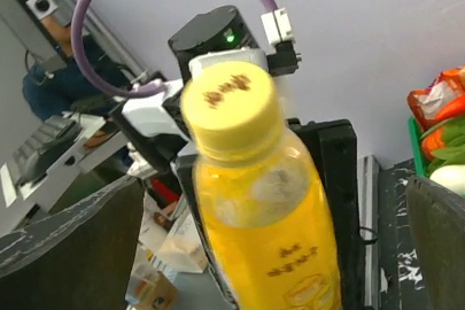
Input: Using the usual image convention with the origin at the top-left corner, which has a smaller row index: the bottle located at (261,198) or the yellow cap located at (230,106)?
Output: The yellow cap
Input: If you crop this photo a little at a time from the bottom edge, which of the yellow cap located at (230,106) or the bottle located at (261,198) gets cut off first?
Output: The bottle
